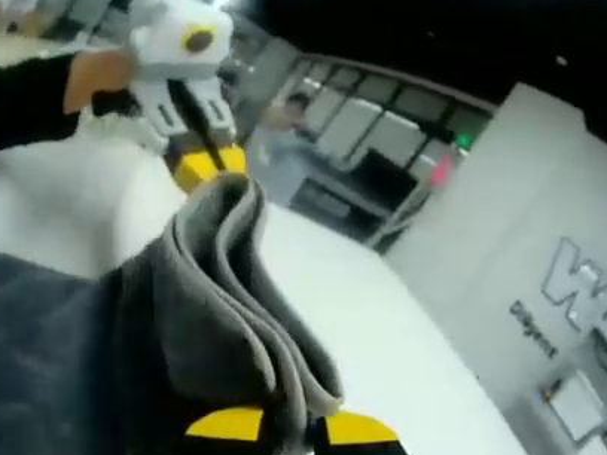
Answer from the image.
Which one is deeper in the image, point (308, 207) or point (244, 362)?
point (308, 207)

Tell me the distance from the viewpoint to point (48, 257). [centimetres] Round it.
~23 centimetres

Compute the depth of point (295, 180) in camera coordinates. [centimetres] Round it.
~224 centimetres

